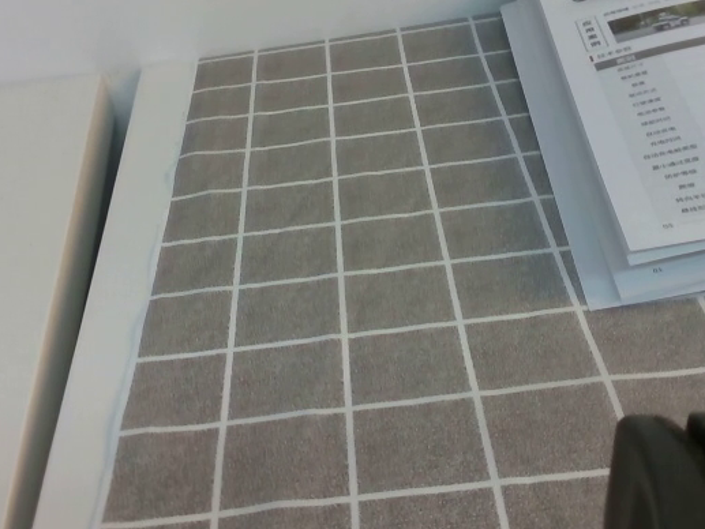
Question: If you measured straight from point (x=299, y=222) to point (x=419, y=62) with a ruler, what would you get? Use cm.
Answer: approx. 17.6 cm

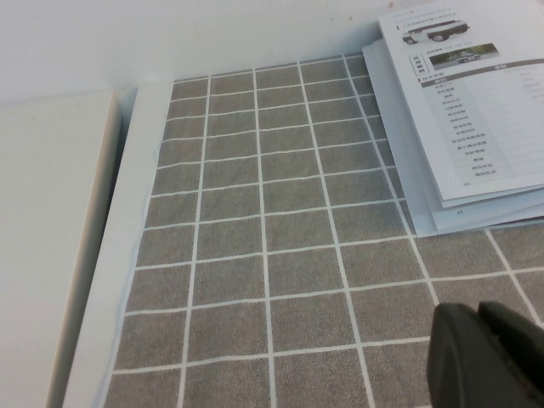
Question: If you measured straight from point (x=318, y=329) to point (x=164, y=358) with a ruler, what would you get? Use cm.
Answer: approx. 9.7 cm

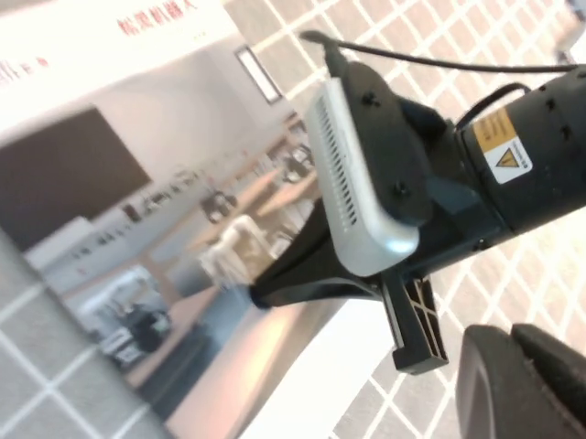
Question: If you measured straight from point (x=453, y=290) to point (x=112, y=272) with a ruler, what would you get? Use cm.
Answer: approx. 27.7 cm

